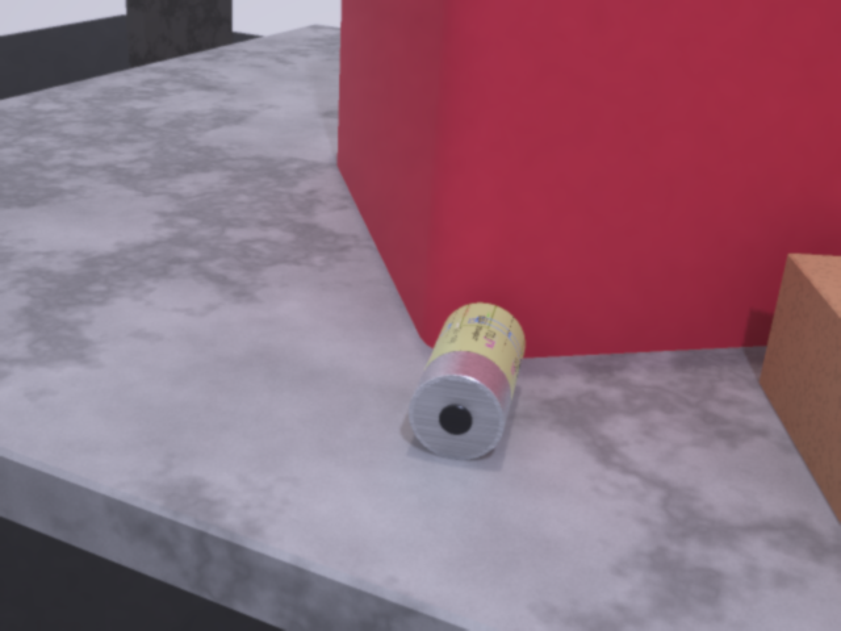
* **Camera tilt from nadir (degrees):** 65 deg
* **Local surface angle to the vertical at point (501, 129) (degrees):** 0 deg
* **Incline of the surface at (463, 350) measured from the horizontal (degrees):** 7 deg
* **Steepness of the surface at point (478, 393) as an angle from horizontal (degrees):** 88 deg
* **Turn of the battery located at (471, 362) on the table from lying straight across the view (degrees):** 78 deg
